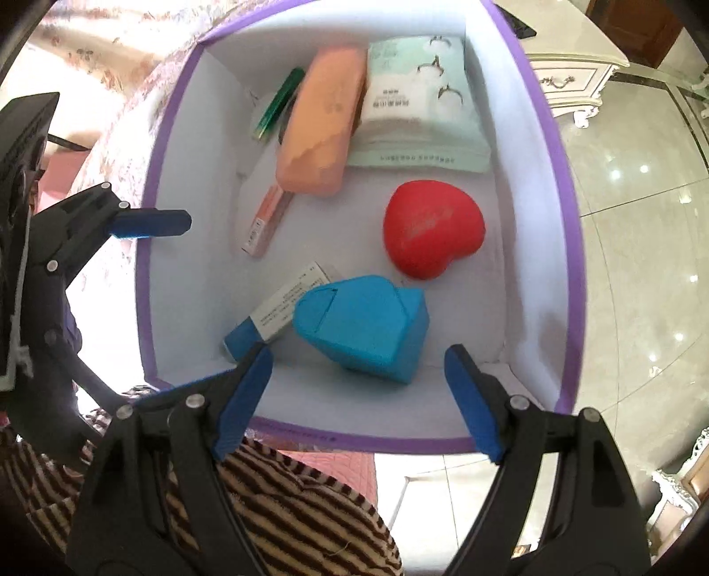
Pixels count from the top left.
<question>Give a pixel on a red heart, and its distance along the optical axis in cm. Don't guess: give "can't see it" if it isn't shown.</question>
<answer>(432,235), 16.2 cm</answer>
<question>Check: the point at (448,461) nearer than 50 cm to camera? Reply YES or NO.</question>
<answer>NO.</answer>
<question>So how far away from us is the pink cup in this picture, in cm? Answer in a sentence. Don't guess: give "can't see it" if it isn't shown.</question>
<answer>can't see it</answer>
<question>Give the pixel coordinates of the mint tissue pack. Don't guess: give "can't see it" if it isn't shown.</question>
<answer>(417,107)</answer>
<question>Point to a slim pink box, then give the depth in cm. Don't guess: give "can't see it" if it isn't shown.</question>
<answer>(266,219), 23.1 cm</answer>
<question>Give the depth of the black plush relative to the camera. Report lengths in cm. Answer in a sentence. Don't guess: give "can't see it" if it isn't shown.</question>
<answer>can't see it</answer>
